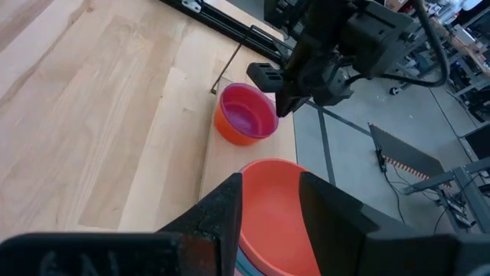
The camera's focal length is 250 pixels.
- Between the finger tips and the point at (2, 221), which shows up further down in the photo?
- The point at (2, 221).
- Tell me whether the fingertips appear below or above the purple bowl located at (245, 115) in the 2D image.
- Below.
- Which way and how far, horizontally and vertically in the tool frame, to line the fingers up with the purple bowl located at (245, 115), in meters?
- 0.013 meters left and 0.073 meters down.
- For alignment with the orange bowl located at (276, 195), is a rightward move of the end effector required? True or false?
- True.
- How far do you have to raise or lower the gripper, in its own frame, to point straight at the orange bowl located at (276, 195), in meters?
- 0.134 meters down.
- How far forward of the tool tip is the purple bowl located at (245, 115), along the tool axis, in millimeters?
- Approximately 390 millimeters.
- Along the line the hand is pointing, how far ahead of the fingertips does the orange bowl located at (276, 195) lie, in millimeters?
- Approximately 196 millimeters.
